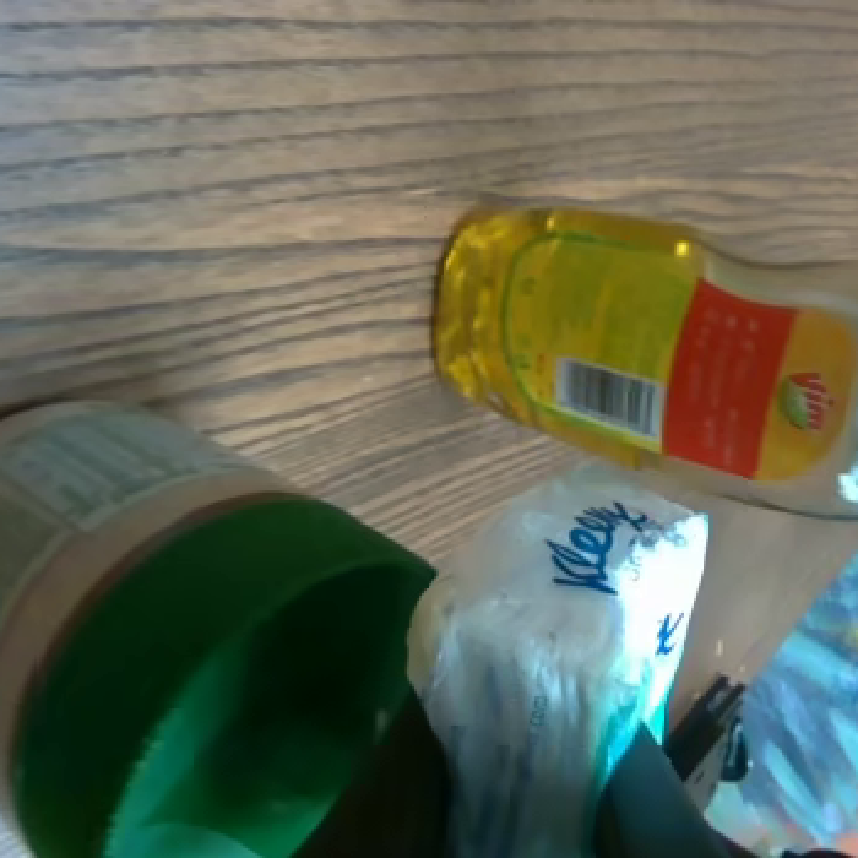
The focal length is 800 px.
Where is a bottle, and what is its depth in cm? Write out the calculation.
Position in the image: (793, 383)
Endpoints: (767, 507), (811, 266)
Span in pixels = √((811 - 767)² + (507 - 266)²) = 245 px
Actual span ≈ 5.6 cm
Distance = focal length × actual span / span in pixels = 800 × 5.6 / 245 = 18.3 cm
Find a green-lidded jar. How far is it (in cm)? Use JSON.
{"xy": [140, 611], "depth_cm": 10.7}
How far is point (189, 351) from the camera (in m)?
0.173
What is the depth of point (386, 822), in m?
0.062
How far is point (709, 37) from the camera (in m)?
0.303
